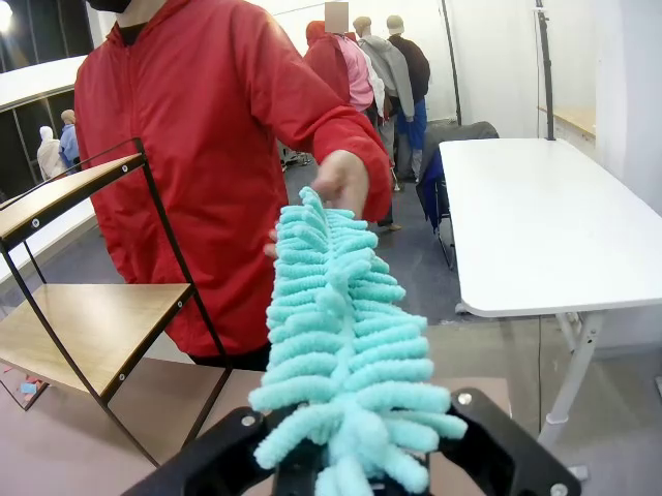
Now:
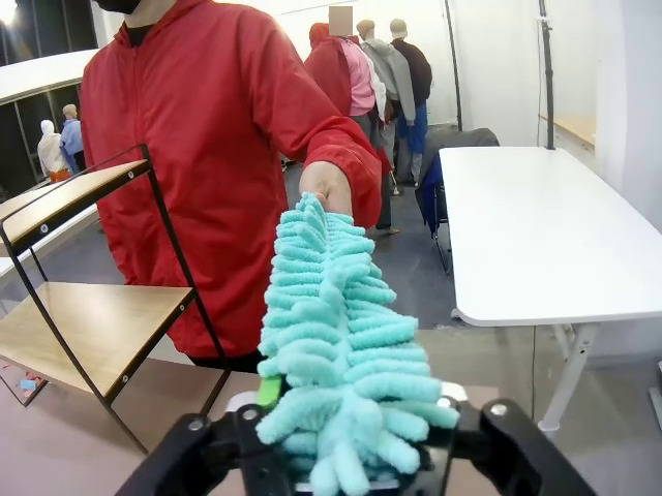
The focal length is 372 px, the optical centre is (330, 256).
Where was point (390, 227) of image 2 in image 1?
[392, 224]
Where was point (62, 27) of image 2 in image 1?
[58, 33]
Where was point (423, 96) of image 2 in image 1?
[421, 92]
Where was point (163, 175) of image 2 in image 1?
[161, 173]
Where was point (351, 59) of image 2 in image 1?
[348, 56]
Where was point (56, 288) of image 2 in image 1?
[55, 290]
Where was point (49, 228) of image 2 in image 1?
[40, 223]
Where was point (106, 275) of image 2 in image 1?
[106, 278]
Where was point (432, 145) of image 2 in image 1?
[432, 140]
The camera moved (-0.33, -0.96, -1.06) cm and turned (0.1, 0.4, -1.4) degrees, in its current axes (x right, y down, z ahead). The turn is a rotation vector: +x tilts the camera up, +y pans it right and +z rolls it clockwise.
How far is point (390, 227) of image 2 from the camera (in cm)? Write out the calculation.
Same point in image 1: (392, 224)
Lens distortion: small
Corrected for the turn = (392, 224) rotated by (-0.1, -0.4, 1.4) degrees = (390, 226)
Parallax in y = 226 - 227 = -1 px, too small to triangulate
Depth ≈ 275.8 cm
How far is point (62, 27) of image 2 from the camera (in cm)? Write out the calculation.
Same point in image 1: (58, 33)
Lens distortion: too large to triangulate
Depth ≈ 413.4 cm
